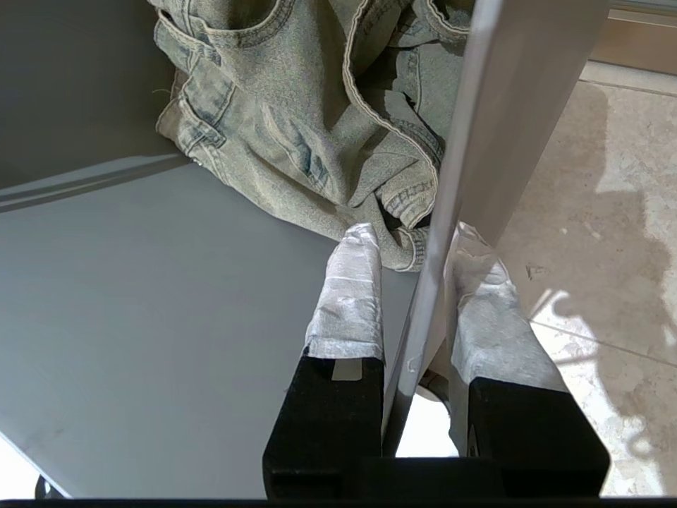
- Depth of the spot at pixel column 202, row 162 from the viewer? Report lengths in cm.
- 39.1 cm
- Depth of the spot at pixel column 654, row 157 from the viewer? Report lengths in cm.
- 57.3 cm
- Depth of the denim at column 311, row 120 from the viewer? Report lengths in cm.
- 29.1 cm
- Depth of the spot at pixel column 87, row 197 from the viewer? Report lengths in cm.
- 33.6 cm
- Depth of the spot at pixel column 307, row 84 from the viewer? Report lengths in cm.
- 27.7 cm
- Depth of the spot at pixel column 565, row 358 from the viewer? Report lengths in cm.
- 59.5 cm
